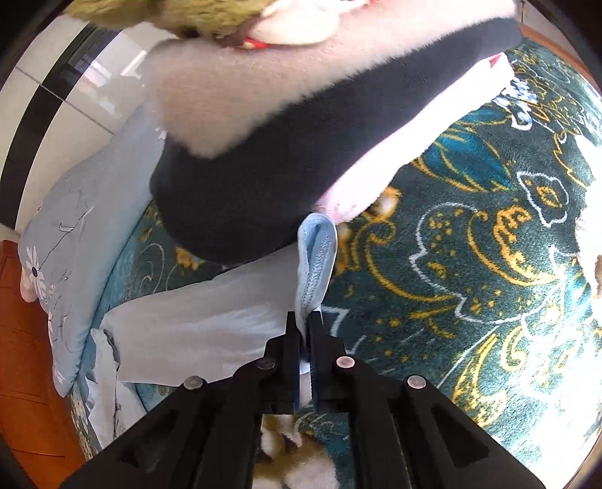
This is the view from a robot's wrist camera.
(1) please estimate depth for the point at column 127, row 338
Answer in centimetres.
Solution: ~26.2 centimeters
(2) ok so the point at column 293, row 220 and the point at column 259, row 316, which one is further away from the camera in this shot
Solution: the point at column 259, row 316
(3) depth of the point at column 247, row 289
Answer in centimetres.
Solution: ~17.2 centimeters
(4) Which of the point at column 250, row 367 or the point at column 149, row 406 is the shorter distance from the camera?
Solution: the point at column 250, row 367
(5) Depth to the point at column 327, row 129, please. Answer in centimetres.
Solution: ~8.7 centimeters
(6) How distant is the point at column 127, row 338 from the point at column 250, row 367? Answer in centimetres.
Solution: ~31.7 centimeters
